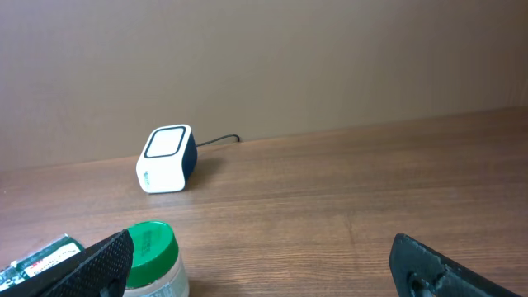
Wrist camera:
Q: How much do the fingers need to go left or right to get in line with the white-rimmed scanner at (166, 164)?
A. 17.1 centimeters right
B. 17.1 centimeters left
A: B. 17.1 centimeters left
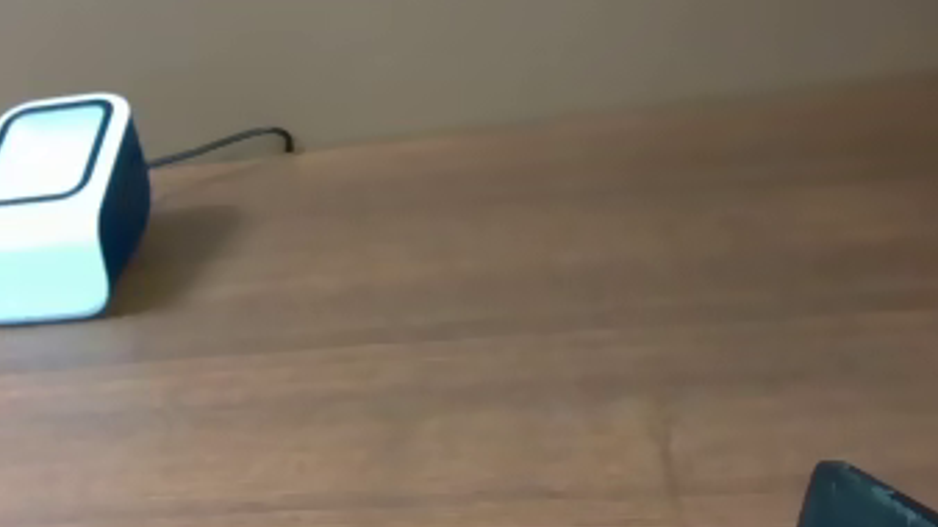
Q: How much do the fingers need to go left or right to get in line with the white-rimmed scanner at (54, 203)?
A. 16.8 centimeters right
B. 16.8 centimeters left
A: B. 16.8 centimeters left
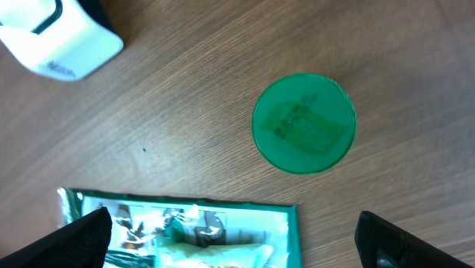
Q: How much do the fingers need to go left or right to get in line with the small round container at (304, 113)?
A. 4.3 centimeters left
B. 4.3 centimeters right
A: B. 4.3 centimeters right
